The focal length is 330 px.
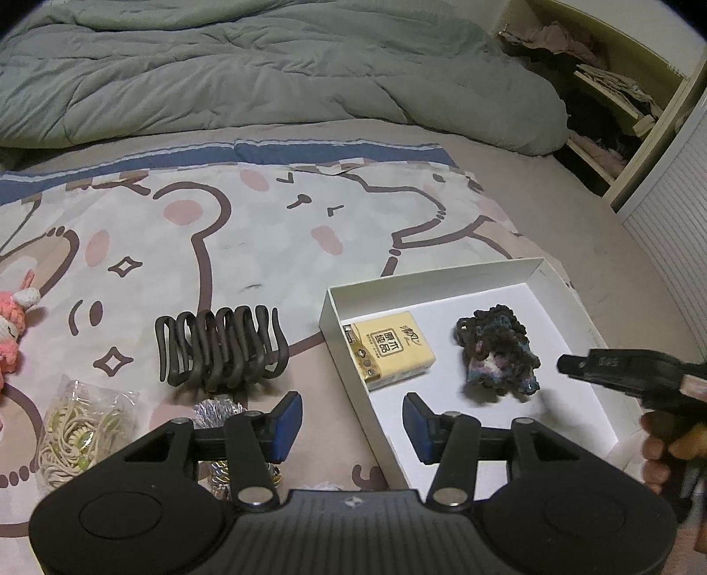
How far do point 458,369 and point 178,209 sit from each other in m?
0.344

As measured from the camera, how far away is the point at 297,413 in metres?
0.125

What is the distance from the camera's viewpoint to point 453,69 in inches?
28.16

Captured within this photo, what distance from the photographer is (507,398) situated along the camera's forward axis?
30.1 centimetres

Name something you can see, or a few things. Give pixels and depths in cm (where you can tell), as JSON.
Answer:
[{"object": "dark blue-purple scrunchie", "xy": [497, 350], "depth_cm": 27.6}, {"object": "white box", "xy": [568, 295], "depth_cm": 36.4}, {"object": "pink knitted toy", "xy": [13, 323]}, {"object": "yellow tissue pack", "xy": [389, 350], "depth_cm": 26.8}, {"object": "grey duvet", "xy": [265, 67], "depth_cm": 46.8}]

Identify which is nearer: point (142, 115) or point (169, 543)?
point (169, 543)

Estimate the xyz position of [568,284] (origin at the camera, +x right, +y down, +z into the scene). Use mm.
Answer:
(316, -55, 405)

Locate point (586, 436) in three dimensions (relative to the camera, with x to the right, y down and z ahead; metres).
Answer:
(0.275, 0.134, 0.298)

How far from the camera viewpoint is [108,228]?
0.276m

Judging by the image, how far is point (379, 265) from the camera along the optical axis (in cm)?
35.8

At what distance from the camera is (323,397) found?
261 millimetres

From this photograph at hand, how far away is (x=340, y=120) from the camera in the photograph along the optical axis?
1.907 feet

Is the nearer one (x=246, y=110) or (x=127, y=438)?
(x=127, y=438)

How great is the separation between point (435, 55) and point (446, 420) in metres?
1.059

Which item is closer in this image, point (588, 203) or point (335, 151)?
point (335, 151)

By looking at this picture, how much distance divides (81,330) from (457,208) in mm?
504

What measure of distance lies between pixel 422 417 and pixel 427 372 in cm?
19.2

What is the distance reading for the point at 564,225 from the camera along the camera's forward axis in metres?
0.613
